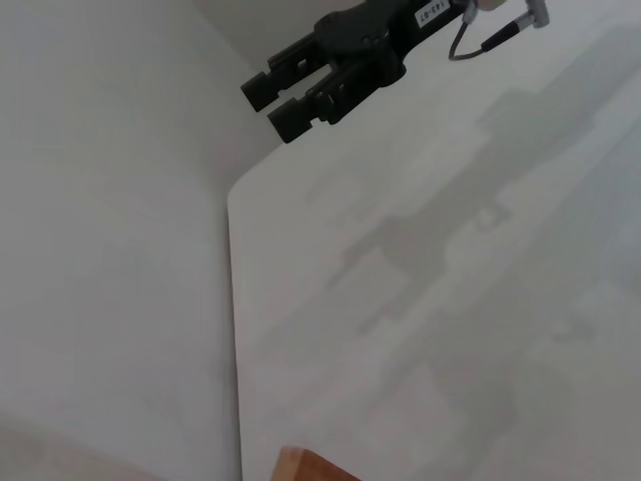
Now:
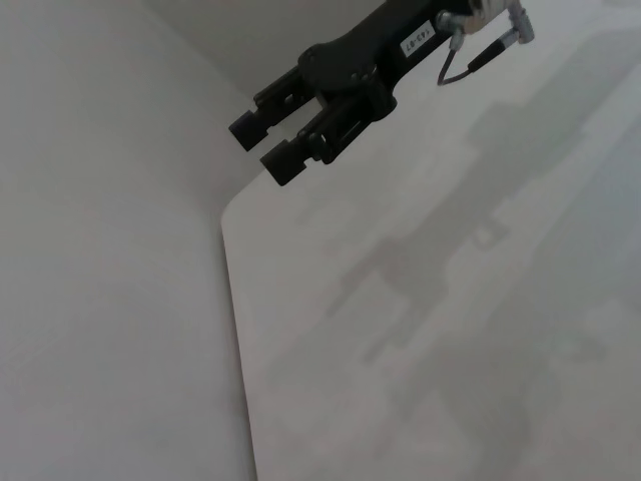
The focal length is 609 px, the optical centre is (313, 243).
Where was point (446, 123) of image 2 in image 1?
[456, 109]
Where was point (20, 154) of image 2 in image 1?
[35, 112]
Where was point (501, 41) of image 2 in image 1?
[516, 23]
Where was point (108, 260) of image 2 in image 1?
[114, 222]
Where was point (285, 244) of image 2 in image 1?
[290, 220]
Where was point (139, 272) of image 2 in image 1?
[144, 237]
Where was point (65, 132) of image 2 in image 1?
[80, 96]
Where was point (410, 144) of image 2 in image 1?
[419, 128]
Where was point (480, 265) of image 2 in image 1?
[479, 247]
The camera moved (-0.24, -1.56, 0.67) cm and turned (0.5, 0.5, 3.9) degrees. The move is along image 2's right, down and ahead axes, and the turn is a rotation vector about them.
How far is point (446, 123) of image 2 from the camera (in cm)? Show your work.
Same point in image 1: (456, 109)
Lens distortion: small
With the camera's turn undone = (456, 109) rotated by (-0.5, -0.5, -3.9) degrees = (441, 106)
Shift in y = 106 − 123 = -17 px
Pixels from centre = 106 − 243 = -137 px
Depth = (focal length × move down − pixels from centre × move ahead) / shift = (609 × (-1.56) − (-137) × 0.67) / (-17) = (-950.04 − (-91.79)) / (-17) = -858.25 / (-17) = 50.5 cm
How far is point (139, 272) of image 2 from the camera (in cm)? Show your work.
Same point in image 1: (144, 237)
Lens distortion: small
With the camera's turn undone = (144, 237) rotated by (-0.5, -0.5, -3.9) degrees = (138, 254)
Shift in y = 254 − 272 = -18 px
Pixels from centre = 254 − 243 = 11 px
Depth = (focal length × move down − pixels from centre × move ahead) / shift = (609 × (-1.56) − 11 × 0.67) / (-18) = (-950.04 − 7.37) / (-18) = -957.41 / (-18) = 53.2 cm
